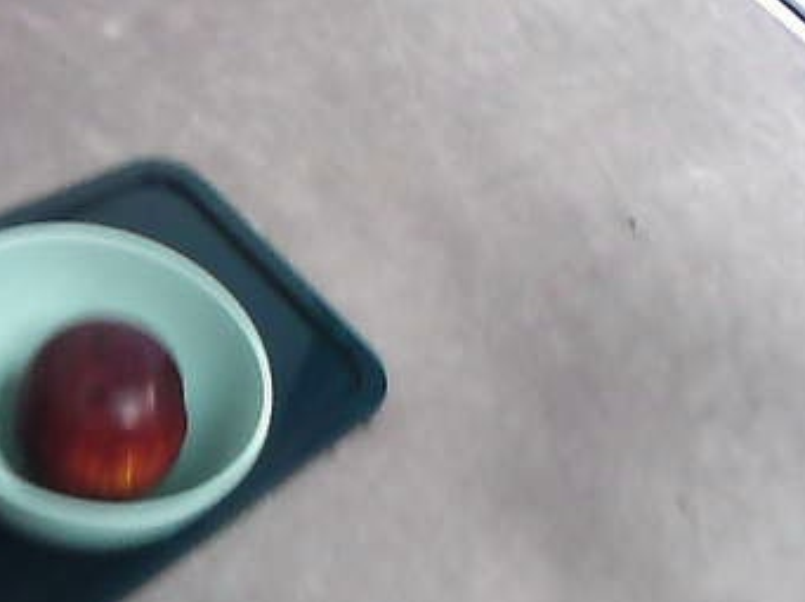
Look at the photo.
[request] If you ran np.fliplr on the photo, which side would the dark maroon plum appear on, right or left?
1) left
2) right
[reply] 2
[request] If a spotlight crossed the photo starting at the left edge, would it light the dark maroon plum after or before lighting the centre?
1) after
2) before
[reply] 2
